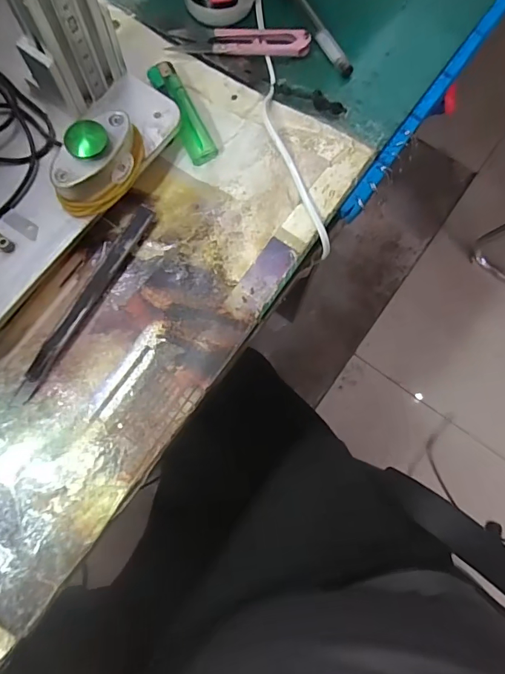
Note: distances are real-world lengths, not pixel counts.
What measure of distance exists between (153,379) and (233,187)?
13.3 cm

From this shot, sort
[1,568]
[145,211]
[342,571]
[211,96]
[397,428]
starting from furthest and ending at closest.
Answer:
[397,428] → [342,571] → [211,96] → [145,211] → [1,568]

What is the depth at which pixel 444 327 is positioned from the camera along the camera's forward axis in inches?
39.38

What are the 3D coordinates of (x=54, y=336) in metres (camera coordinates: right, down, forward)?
(-0.118, 0.000, 0.261)

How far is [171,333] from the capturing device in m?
0.269

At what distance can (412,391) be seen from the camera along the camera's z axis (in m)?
0.967

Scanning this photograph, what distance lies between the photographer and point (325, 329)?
102.9 cm

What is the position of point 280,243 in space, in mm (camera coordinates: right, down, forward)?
(18, -59, 277)

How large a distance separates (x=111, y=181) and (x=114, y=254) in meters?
0.043

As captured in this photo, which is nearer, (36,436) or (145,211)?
(36,436)

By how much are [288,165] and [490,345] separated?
2.969 feet

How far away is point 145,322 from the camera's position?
271 millimetres

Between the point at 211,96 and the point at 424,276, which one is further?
the point at 424,276

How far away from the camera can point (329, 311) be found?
40.76 inches

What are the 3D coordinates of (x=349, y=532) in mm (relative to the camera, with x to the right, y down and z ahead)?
(94, 189, 425)

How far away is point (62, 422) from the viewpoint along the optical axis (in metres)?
0.255

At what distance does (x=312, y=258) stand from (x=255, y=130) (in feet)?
0.312

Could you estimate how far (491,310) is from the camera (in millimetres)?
1018

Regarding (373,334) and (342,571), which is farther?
(373,334)

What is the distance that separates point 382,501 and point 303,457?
0.086m

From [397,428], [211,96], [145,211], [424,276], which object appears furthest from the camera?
[424,276]

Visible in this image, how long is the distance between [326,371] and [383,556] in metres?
0.619

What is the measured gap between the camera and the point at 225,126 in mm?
301
